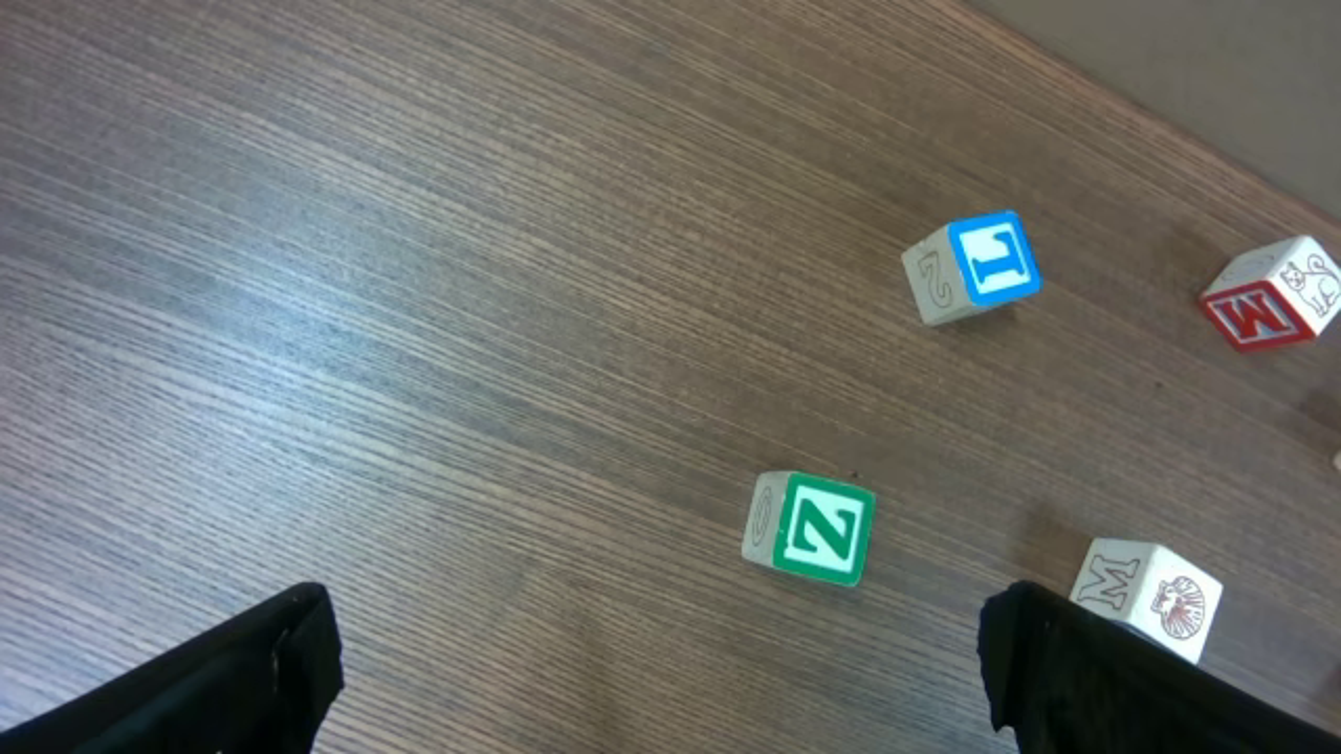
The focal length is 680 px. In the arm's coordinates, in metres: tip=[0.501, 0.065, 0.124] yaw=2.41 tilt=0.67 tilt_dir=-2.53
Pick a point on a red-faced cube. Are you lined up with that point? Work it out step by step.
Red-faced cube: pixel (1268, 302)
Where the gripper would land if lowered vertically: (595, 557)
Error right in the image ≈ 0.261 m
Error up in the image ≈ 0.100 m
Image right, in the arm's axes = (cos(yaw), sin(yaw)) = (cos(2.41), sin(2.41)) = (-0.744, 0.668)
Image up, in the arm's axes = (-sin(yaw), cos(yaw)) = (-0.668, -0.744)
Move = error right × image right + error up × image up = 0.261 × (-0.744, 0.668) + 0.100 × (-0.668, -0.744) = (-0.261, 0.100) m
Goal = tip + move = (0.501, 0.065) + (-0.261, 0.100) = (0.240, 0.165) m
Length of the move = √((-0.261)² + 0.100²) = 0.280 m
Lined up (within 0.02 m)? 0.280 ≥ 0.02, so no
